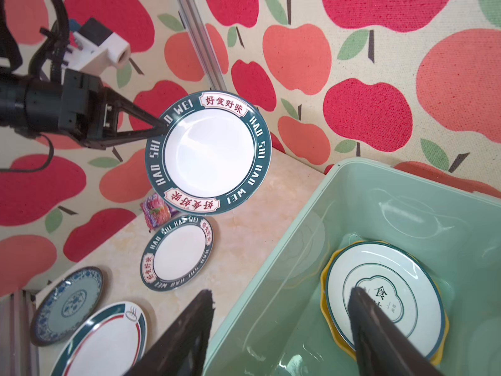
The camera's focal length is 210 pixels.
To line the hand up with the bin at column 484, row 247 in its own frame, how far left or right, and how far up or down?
To line the gripper up with the bin at column 484, row 247 in its own frame, it should move 10.8 inches right and 4.5 inches down.

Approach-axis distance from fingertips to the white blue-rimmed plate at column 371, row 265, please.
Depth-wise, along the approach, the white blue-rimmed plate at column 371, row 265 lies in front of the fingers by 8.8 inches.

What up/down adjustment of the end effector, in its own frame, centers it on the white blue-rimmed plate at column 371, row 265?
The TCP, moving up or down in the gripper's own frame to center on the white blue-rimmed plate at column 371, row 265, needs to go 8.9 inches down.

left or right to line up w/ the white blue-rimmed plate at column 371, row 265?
To bring the tool in line with the white blue-rimmed plate at column 371, row 265, nudge it right.

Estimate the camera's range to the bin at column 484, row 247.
The estimated depth of the bin from the camera is 11.1 inches.

